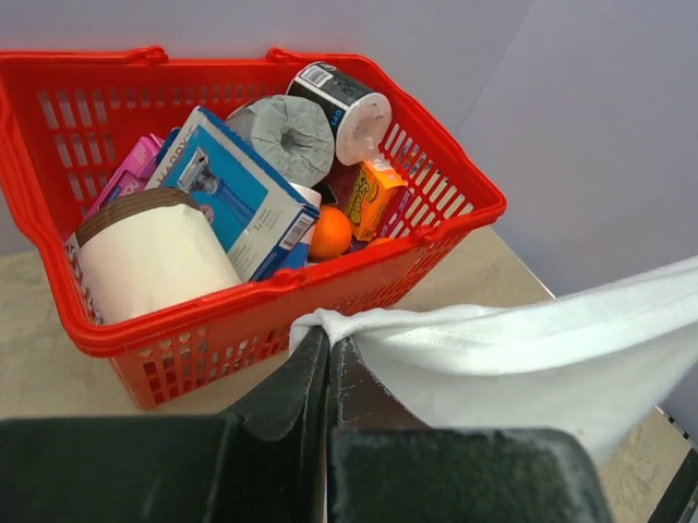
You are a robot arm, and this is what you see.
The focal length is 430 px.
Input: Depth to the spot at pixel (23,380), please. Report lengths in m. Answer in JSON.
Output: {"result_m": 0.436}
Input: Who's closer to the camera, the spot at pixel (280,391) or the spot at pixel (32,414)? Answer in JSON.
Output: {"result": "spot at pixel (280,391)"}
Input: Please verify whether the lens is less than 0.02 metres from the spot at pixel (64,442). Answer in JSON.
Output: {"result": false}
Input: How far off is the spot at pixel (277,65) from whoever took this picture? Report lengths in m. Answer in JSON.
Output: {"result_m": 0.529}
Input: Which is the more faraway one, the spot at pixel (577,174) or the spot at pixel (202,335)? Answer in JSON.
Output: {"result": "spot at pixel (577,174)"}
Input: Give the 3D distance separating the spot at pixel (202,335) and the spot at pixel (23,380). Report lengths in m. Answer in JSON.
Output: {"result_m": 0.239}
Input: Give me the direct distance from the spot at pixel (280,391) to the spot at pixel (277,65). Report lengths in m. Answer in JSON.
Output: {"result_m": 0.527}
